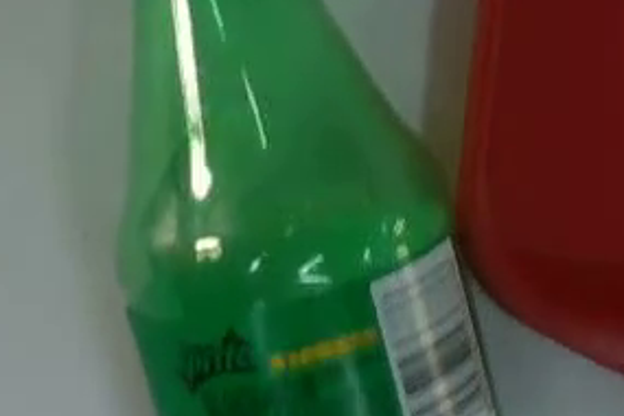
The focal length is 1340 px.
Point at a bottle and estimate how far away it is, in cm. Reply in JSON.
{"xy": [303, 318], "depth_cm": 21.4}
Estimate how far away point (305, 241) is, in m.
0.217
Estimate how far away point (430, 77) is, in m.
0.274
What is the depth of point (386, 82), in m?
0.273
